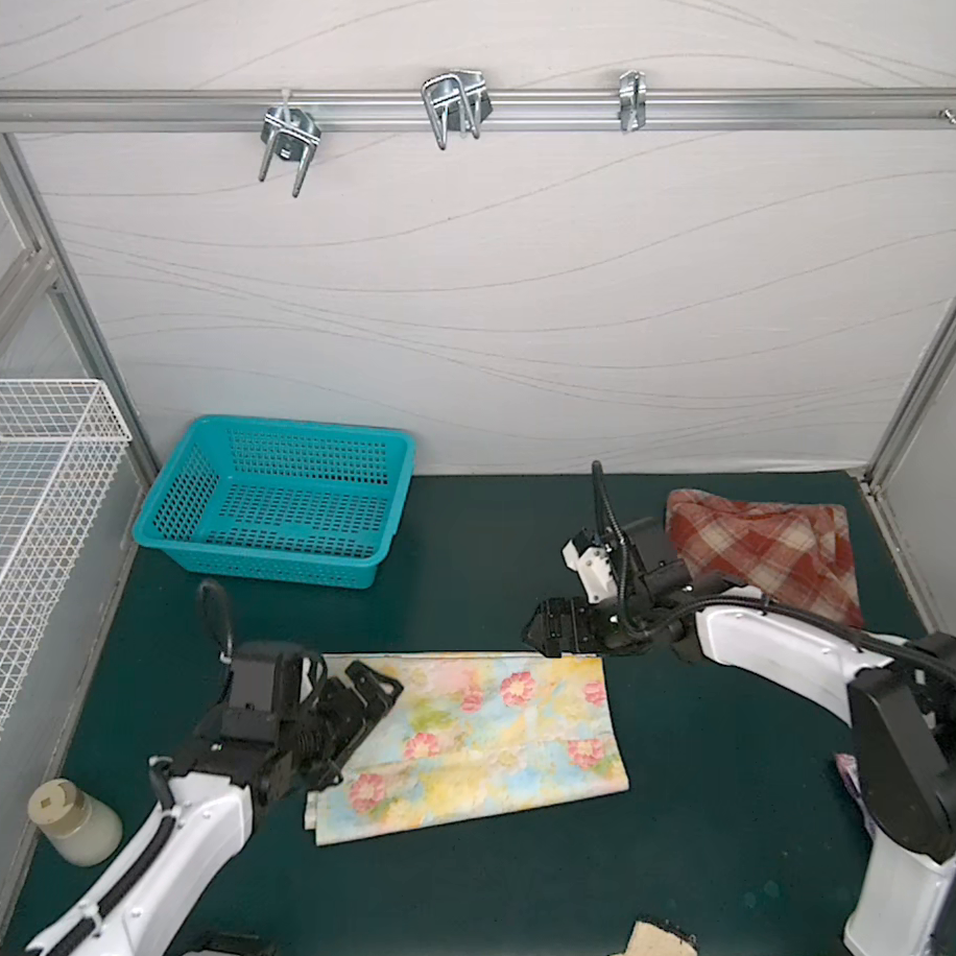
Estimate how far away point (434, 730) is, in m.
0.935
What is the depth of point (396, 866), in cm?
85.9
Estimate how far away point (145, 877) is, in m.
0.490
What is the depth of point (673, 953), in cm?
78.9
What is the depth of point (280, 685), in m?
0.685
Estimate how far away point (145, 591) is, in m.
1.095
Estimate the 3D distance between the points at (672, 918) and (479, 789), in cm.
24.5
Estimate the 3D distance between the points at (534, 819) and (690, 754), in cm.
20.4
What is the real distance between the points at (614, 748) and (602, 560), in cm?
26.8
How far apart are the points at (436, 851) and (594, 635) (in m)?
0.302
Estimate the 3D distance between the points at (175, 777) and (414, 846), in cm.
35.5
